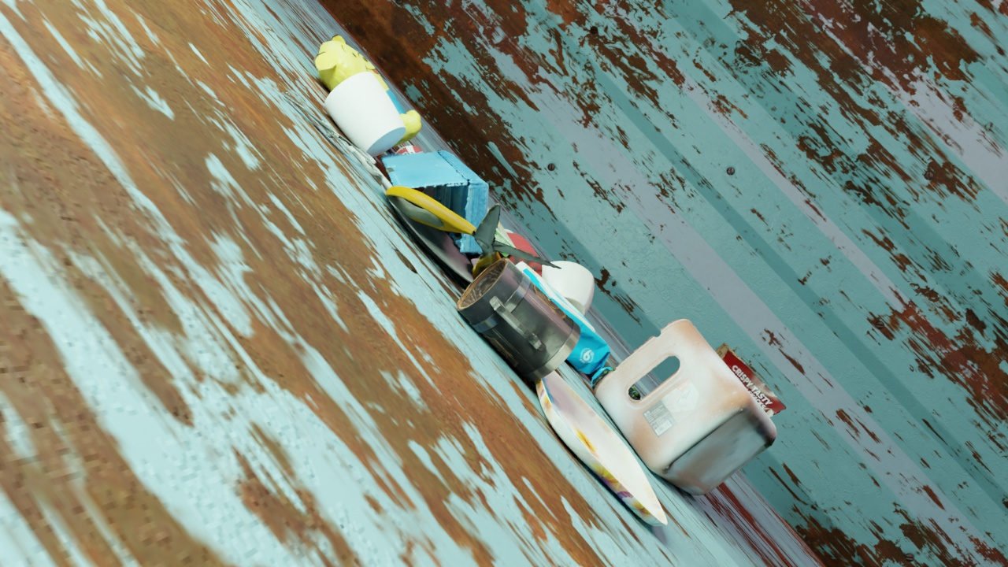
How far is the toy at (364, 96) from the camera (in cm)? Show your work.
Endpoints: (321, 43), (410, 139)
Physical span ~ 21.7 cm
Apparent span = sqrt((410 - 321)**2 + (139 - 43)**2) = 131 px
Focal length ~ 720 px
Depth = focal length * physical span / apparent span = 720 * 21.7 / 131 = 119.3 cm
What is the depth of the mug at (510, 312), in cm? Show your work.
Endpoints: (475, 277), (561, 363)
Physical span ~ 12.4 cm
Apparent span = sqrt((561 - 475)**2 + (363 - 277)**2) = 122 px
Depth = focal length * physical span / apparent span = 720 * 12.4 / 122 = 73.2 cm
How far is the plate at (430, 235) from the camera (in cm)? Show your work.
Endpoints: (386, 189), (471, 265)
Physical span ~ 14.2 cm
Apparent span = sqrt((471 - 386)**2 + (265 - 189)**2) = 114 px
Depth = focal length * physical span / apparent span = 720 * 14.2 / 114 = 89.7 cm
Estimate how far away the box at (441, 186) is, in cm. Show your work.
Endpoints: (384, 156), (480, 252)
Physical span ~ 17.5 cm
Apparent span = sqrt((480 - 384)**2 + (252 - 156)**2) = 136 px
Depth = focal length * physical span / apparent span = 720 * 17.5 / 136 = 92.6 cm
